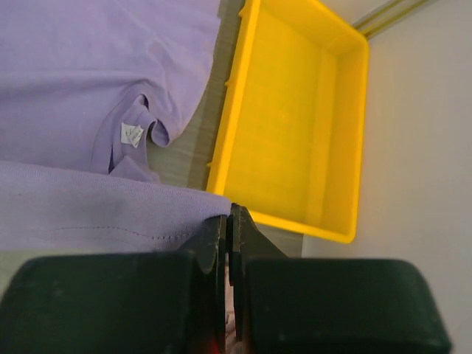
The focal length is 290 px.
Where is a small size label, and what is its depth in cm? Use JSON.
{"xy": [131, 133], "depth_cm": 33.7}
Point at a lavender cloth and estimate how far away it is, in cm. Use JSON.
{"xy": [53, 208], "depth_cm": 12.5}
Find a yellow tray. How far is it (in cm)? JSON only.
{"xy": [285, 162], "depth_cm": 46.5}
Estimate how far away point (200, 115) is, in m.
0.400
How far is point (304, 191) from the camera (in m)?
0.479
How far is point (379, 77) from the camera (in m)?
0.498
